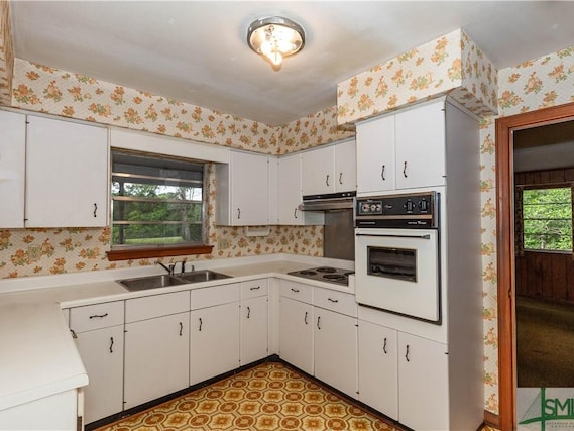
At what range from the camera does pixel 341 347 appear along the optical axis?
2.59 m

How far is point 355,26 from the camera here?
1810mm

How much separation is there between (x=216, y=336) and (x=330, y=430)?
120 cm

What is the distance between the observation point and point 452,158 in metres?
2.01

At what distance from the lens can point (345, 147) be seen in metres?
2.91

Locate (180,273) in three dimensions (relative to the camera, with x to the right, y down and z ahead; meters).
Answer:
(-1.06, 0.57, 3.20)

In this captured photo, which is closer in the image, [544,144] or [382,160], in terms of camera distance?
[382,160]

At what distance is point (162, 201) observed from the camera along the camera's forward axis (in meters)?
3.27

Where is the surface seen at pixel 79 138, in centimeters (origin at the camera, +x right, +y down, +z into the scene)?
(-156, -58, 245)

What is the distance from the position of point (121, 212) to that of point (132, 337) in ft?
3.86

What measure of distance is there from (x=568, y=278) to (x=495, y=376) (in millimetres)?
4854

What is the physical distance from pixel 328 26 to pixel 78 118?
77.3 inches

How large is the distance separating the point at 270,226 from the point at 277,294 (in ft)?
3.31

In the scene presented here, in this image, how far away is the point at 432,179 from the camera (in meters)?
2.00

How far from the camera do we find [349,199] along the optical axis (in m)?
2.80

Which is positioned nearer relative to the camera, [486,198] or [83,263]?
[486,198]

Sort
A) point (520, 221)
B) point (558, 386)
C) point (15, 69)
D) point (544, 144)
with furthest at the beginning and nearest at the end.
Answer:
point (520, 221), point (544, 144), point (558, 386), point (15, 69)

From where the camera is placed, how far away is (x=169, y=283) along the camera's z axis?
295 cm

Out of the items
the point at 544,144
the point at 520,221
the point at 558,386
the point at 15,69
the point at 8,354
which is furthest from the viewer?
the point at 520,221

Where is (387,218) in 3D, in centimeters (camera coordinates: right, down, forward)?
(70, 2, 219)

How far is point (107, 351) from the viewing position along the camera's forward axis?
2.30 metres

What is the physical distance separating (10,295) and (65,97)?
4.87ft
